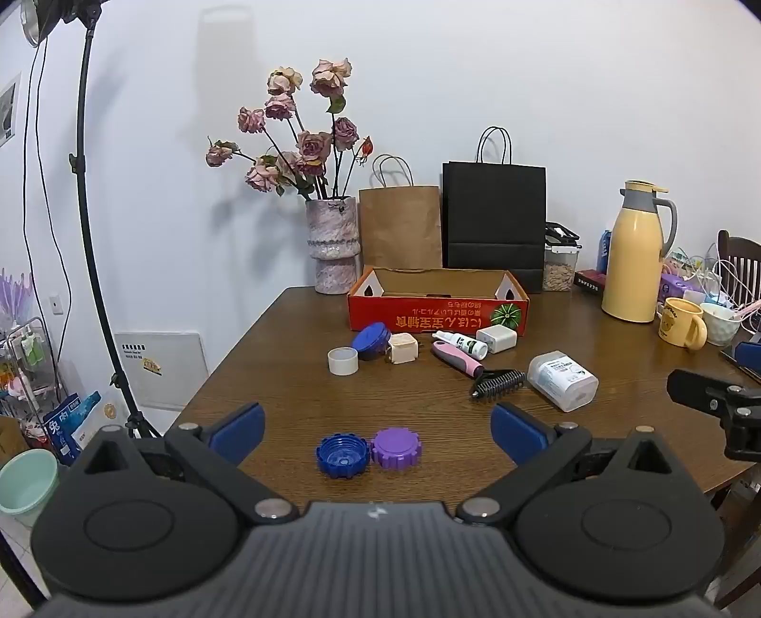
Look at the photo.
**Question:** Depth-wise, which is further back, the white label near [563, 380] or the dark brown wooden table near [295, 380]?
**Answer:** the dark brown wooden table

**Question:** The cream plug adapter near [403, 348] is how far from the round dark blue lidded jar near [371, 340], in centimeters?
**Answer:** about 4.9 centimeters

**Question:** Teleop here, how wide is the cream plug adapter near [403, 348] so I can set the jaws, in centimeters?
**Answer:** about 4.8 centimeters

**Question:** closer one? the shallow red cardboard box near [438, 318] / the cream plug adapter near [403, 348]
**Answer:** the cream plug adapter

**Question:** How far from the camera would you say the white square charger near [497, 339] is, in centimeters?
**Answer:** about 54.0 centimeters

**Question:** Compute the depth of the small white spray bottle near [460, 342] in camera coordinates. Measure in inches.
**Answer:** about 21.3 inches

